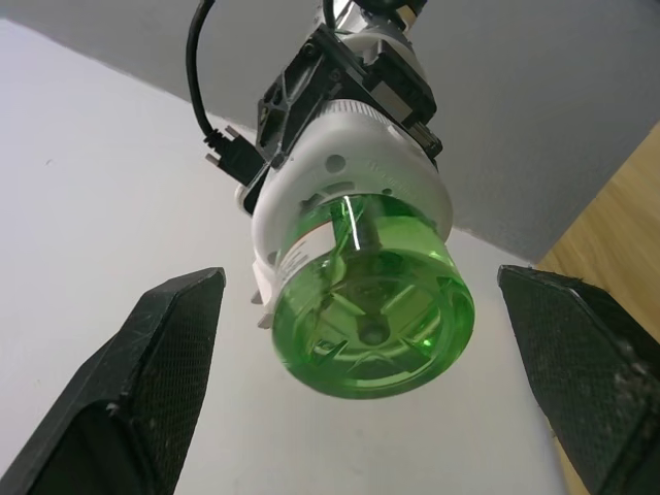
> I'd like the distance from the camera to the fitted bottle at 364,295. [cm] Roughly is fine.
9
> Which is closest to the camera between the spot at pixel 46,167 and the spot at pixel 195,375?
spot at pixel 195,375
> farther from camera: the spot at pixel 366,387 or the spot at pixel 588,389?
spot at pixel 366,387
